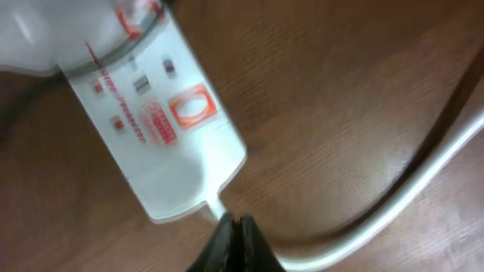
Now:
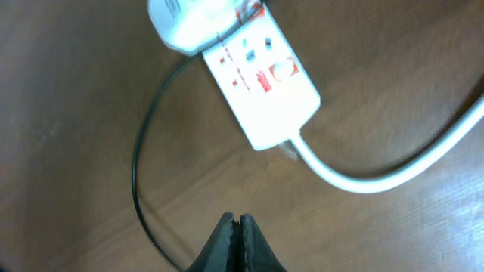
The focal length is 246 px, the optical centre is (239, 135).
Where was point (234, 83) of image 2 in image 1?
[119, 125]
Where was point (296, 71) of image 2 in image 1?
[212, 112]
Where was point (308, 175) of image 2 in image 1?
hidden
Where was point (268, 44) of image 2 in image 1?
[170, 69]
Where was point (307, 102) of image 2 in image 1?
[228, 157]
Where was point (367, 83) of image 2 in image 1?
[307, 127]
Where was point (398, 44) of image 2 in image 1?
[345, 78]
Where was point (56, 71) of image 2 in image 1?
out of view
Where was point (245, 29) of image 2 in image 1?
[135, 47]
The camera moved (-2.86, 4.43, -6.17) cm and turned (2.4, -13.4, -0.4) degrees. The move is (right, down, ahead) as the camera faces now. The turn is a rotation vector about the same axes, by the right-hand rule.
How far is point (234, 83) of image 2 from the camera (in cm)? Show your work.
Match in image 1: (119, 125)
Lens distortion: small
Corrected for the turn = (119, 125) rotated by (-2.4, 13.4, 0.4) degrees = (184, 135)
Parallax in y = 135 − 83 = 52 px
Pixels from centre = 135 − 135 = 0 px
Depth = (focal length × move down − pixels from centre × move ahead) ÷ parallax = (246 × 4.43 − 0 × (-6.17)) ÷ 52 = (1089.78 − 0) ÷ 52 = 1089.78 ÷ 52 = 21.0 cm
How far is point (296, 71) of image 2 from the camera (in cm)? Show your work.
Match in image 1: (212, 112)
Lens distortion: small
Corrected for the turn = (212, 112) rotated by (-2.4, 13.4, 0.4) degrees = (270, 122)
Parallax in y = 122 − 71 = 51 px
Pixels from centre = 122 − 135 = -13 px
Depth = (focal length × move down − pixels from centre × move ahead) ÷ parallax = (246 × 4.43 − (-13) × (-6.17)) ÷ 51 = (1089.78 − 80.21) ÷ 51 = 1009.57 ÷ 51 = 19.8 cm
